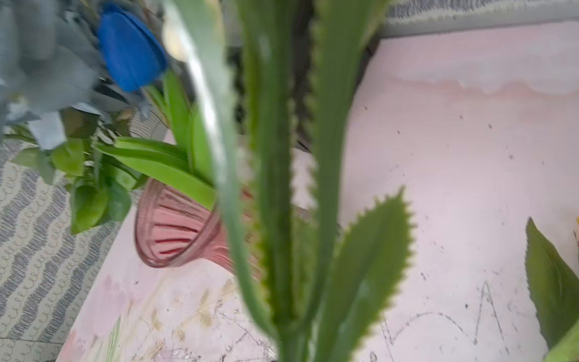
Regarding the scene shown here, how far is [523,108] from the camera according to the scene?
34.7cm

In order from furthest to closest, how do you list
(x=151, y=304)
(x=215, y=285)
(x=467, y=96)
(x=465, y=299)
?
(x=151, y=304)
(x=215, y=285)
(x=467, y=96)
(x=465, y=299)

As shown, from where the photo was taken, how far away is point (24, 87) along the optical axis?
0.177 metres

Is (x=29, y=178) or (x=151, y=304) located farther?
(x=29, y=178)

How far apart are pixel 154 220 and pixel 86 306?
1.769 feet

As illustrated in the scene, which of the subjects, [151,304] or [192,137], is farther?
[151,304]

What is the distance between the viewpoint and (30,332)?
2.231 feet

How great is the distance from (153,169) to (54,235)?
598 mm

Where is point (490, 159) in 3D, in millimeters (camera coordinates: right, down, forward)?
(199, -20, 346)

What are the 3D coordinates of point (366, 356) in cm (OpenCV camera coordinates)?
(7.5, 16.0, 34.2)

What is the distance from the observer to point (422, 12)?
470 mm

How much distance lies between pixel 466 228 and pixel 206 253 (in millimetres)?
248

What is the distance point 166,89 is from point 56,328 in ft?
2.378

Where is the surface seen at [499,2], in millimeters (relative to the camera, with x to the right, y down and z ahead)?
(246, -195, 410)

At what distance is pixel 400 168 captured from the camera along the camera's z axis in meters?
0.399

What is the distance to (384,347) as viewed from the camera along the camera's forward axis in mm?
335

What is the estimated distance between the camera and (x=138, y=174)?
1.032 feet

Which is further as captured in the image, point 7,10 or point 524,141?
point 524,141

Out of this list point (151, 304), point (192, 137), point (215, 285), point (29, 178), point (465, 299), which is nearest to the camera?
point (192, 137)

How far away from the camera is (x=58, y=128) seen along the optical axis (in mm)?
259

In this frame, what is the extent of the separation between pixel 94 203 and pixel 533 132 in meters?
0.429

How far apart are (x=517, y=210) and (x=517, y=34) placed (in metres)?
0.190

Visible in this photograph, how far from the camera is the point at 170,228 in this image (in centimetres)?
28.0
